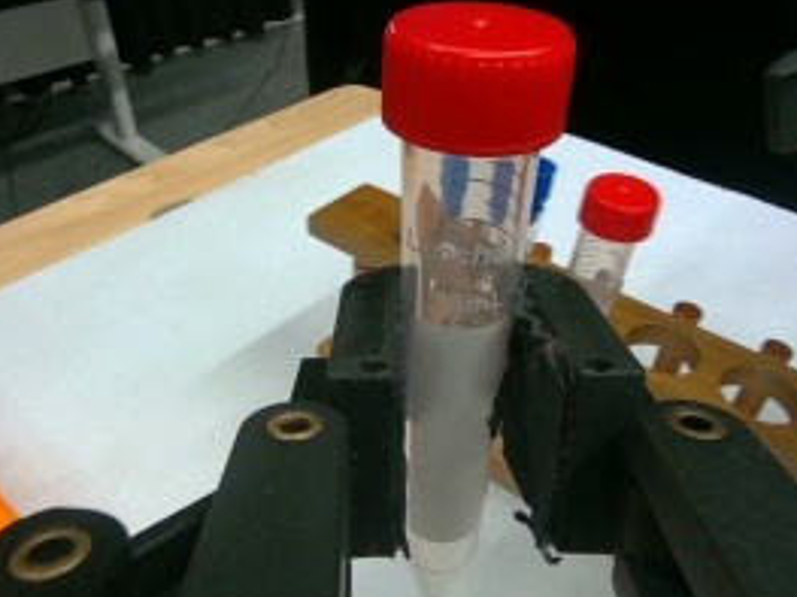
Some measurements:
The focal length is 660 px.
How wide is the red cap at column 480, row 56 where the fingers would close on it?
20 mm
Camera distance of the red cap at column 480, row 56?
64 mm
